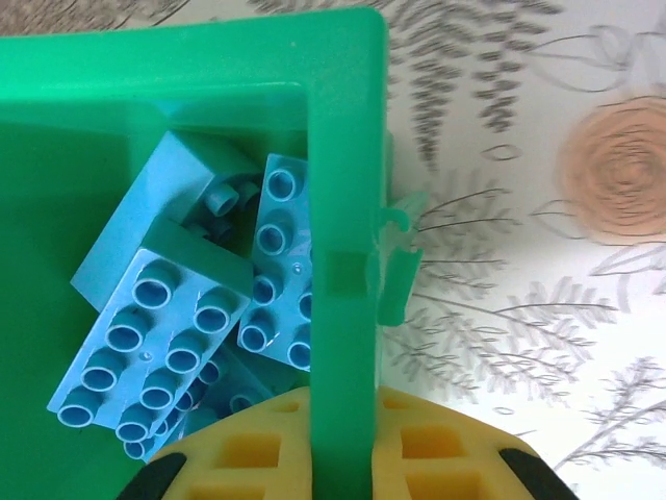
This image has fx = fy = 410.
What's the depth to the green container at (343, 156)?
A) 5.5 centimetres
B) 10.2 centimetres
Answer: A
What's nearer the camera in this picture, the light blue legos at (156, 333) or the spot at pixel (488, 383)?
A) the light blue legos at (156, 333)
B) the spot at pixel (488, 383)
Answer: A
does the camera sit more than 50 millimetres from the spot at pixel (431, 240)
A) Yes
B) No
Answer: A
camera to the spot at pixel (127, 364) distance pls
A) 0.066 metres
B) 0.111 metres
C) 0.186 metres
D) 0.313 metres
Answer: B
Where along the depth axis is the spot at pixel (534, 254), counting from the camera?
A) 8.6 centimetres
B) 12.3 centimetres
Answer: B
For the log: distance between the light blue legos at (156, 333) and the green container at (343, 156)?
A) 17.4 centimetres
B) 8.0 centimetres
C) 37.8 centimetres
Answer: B
